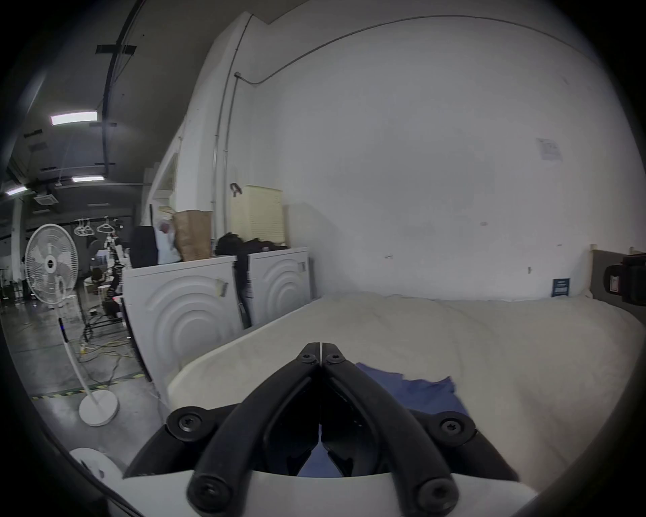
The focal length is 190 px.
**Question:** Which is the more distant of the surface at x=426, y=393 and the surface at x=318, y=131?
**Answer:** The surface at x=318, y=131

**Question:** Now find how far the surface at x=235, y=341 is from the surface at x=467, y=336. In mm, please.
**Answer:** 906 mm

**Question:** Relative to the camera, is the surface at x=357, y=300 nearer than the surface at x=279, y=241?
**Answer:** Yes

